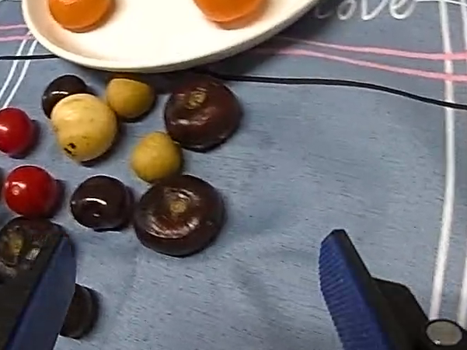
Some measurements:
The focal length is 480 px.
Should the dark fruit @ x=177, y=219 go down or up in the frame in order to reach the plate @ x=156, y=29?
up
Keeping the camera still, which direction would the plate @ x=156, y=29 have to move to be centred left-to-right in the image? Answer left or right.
right
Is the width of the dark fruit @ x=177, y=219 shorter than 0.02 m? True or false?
false
